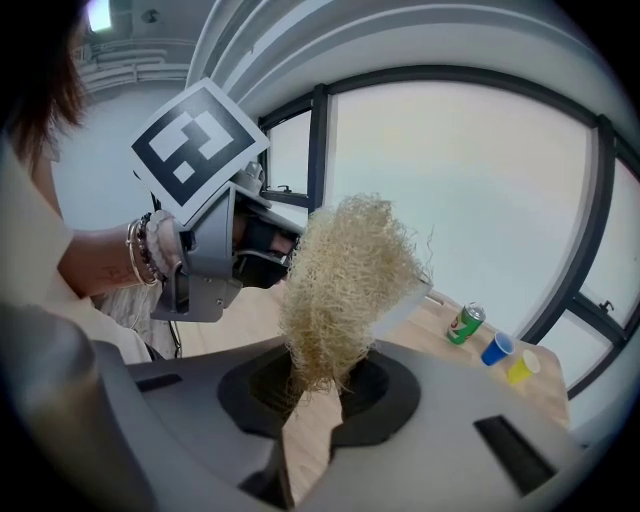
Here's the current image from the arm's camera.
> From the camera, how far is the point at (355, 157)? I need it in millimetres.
878 millimetres
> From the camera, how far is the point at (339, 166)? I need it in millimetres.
981 millimetres
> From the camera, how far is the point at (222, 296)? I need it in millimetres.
102 millimetres
